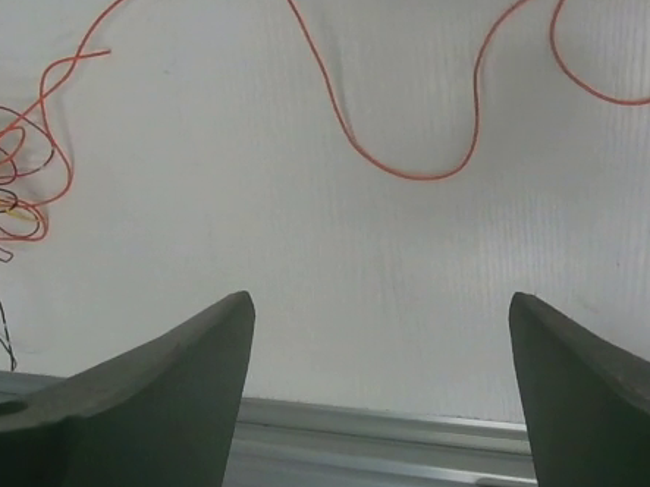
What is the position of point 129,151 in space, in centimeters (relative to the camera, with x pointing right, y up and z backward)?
(-12.5, 6.0, -38.4)

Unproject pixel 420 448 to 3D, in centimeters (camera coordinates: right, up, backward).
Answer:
(6.5, -13.7, -37.9)

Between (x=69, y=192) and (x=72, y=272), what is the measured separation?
62 millimetres

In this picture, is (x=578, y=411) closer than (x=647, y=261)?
Yes

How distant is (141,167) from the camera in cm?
38.5

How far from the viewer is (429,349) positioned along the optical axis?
0.352 meters

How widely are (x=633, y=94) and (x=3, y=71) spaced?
1.285ft

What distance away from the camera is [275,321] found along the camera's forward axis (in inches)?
15.23

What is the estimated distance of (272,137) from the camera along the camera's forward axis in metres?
0.342

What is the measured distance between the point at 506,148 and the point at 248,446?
28.7 cm

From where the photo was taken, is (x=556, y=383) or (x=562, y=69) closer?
(x=556, y=383)

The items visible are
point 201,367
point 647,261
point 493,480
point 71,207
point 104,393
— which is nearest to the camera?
point 104,393

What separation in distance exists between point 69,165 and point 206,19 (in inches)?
5.84

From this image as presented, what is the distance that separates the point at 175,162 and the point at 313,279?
115mm

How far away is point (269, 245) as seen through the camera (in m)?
0.369

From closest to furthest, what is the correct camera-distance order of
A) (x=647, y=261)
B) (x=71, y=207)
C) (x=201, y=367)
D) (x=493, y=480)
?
(x=201, y=367), (x=647, y=261), (x=493, y=480), (x=71, y=207)

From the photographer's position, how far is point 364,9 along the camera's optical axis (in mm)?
298

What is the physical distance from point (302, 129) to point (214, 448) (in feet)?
0.785

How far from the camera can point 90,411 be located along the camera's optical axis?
0.246ft

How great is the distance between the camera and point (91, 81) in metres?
0.378

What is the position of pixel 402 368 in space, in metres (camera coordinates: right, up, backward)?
(0.051, -0.080, -0.363)

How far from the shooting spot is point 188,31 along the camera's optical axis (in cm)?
34.1
